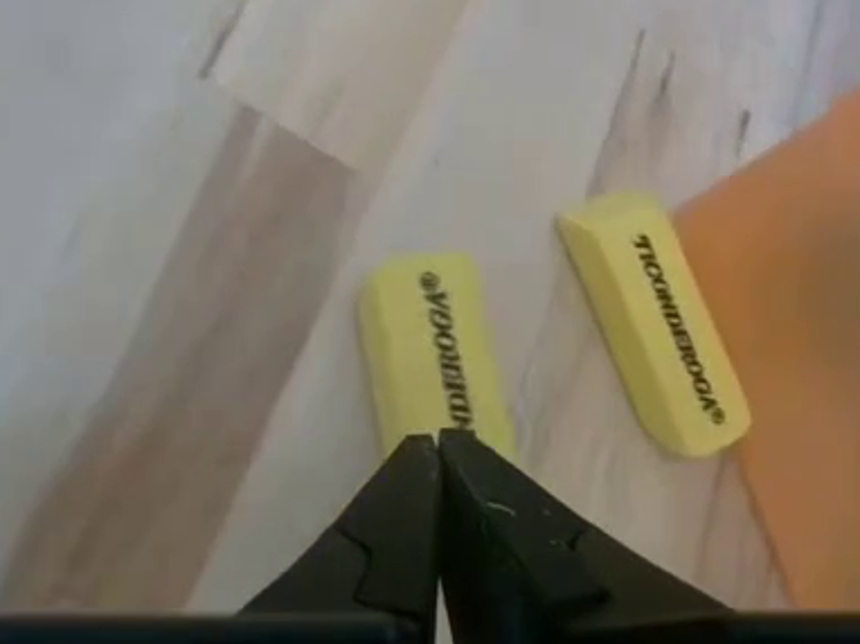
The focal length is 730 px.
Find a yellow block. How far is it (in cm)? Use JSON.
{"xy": [667, 347], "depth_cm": 15.1}
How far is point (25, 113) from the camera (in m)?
0.120
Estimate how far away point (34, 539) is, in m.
0.109
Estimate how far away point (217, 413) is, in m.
0.123
